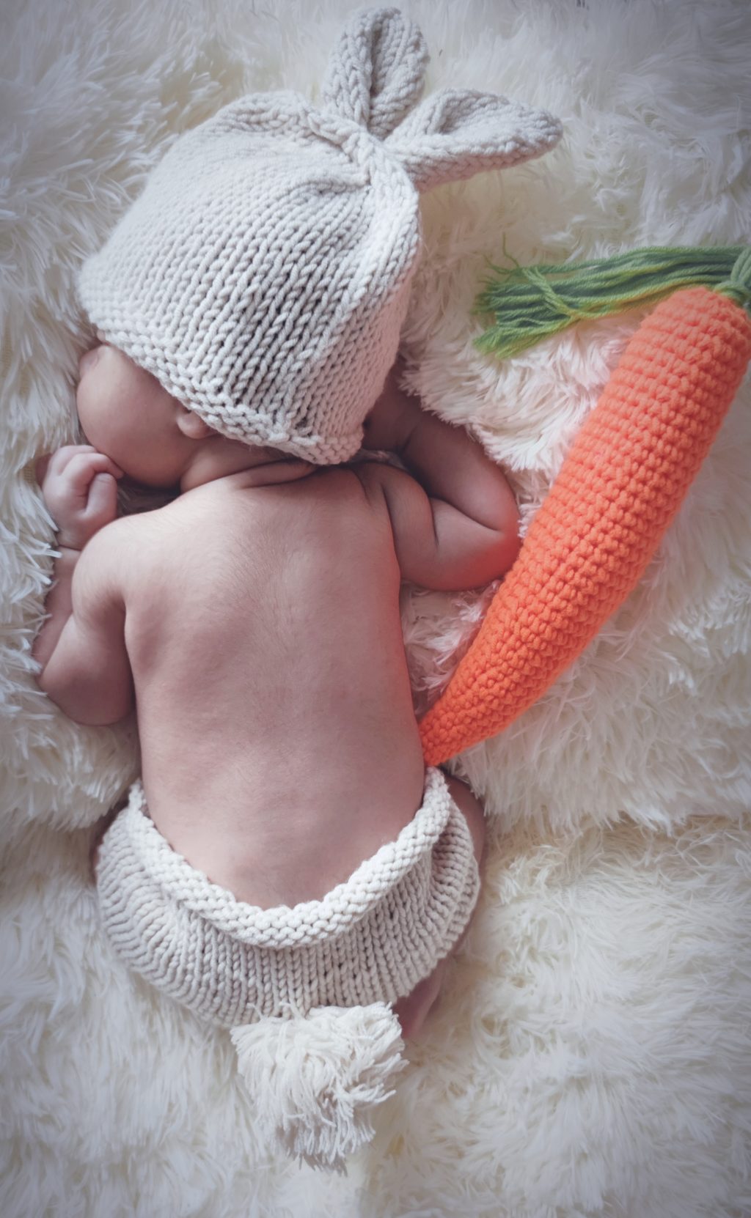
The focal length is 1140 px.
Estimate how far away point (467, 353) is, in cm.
50.7
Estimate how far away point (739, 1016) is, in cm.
52.9
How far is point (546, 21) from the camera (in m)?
0.507
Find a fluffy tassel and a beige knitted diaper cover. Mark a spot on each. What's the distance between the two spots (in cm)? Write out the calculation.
Fluffy tassel: at (321, 1077), depth ≈ 46.0 cm
Beige knitted diaper cover: at (283, 936), depth ≈ 47.2 cm
Gap in the image plane ≈ 5.6 cm
Depth gap = 47.2 - 46.0 = 1.2 cm
Straight-line distance = sqrt(gap in the image plane^2 + depth gap^2) = sqrt(5.6^2 + 1.2^2) = 5.7 cm
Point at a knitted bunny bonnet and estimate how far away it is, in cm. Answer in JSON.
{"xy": [298, 242], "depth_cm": 43.8}
